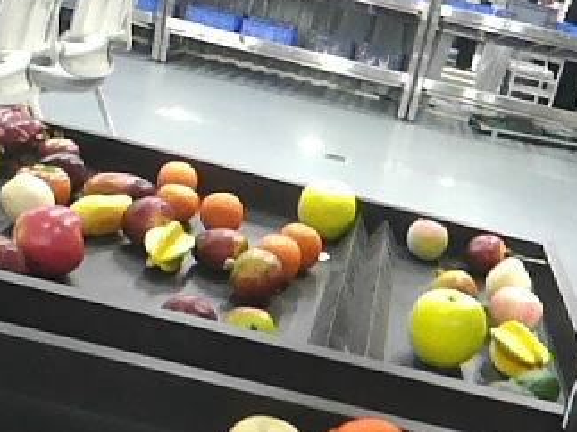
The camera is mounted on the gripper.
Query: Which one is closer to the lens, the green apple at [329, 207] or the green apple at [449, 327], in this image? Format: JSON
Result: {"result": "green apple at [449, 327]"}
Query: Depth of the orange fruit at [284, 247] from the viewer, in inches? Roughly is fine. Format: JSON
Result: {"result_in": 52}
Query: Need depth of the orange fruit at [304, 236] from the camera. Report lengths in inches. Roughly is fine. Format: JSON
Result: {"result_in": 55}
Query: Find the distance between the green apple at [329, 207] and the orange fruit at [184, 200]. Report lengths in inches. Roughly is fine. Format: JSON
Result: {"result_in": 10}
